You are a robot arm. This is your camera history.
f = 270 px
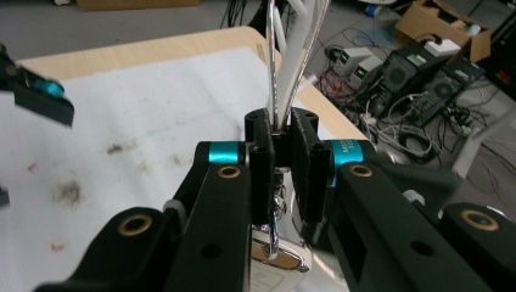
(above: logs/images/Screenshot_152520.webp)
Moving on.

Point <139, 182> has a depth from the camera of 294 millimetres.
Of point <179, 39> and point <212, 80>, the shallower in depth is point <212, 80>.
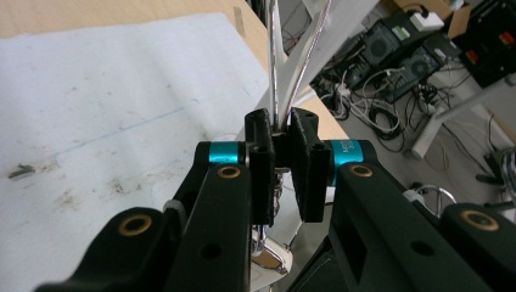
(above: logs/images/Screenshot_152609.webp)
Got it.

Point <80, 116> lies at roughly 251 millimetres from the camera.
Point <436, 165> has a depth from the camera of 1435 millimetres.
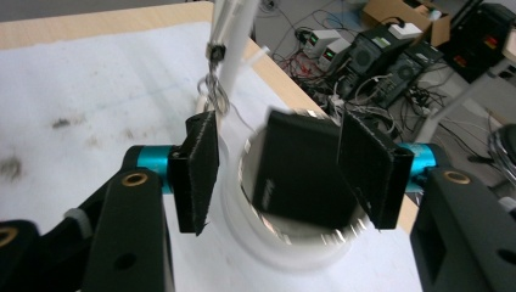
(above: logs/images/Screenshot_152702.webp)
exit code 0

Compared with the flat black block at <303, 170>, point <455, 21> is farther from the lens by 1929 millimetres.
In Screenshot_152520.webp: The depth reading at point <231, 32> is 540 millimetres.
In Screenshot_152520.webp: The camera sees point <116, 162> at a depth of 302 millimetres.
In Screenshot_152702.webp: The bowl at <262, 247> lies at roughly 269 millimetres from the camera.
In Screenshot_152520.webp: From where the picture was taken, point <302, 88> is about 474 millimetres away.
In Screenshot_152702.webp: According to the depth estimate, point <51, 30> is 392 millimetres from the camera.
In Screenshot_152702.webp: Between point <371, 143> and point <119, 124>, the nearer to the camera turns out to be point <371, 143>.
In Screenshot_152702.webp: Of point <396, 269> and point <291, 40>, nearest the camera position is point <396, 269>.
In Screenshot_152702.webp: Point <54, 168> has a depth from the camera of 268 millimetres.
